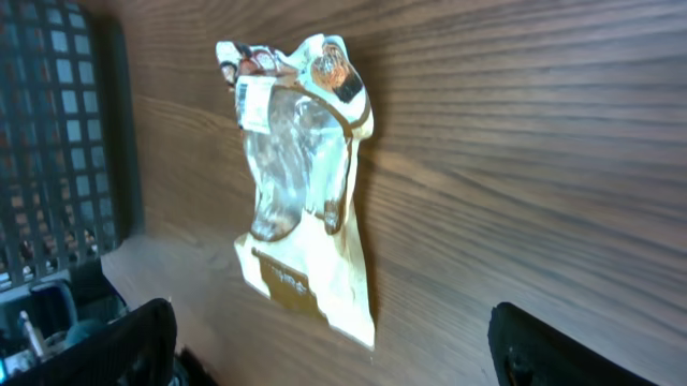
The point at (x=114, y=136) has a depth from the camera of 47 centimetres.
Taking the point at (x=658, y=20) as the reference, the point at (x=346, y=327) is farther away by 14 centimetres.
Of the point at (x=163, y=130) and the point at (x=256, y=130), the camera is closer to the point at (x=256, y=130).
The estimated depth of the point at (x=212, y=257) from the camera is 41 centimetres.
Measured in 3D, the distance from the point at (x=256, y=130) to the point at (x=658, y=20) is 22 centimetres.
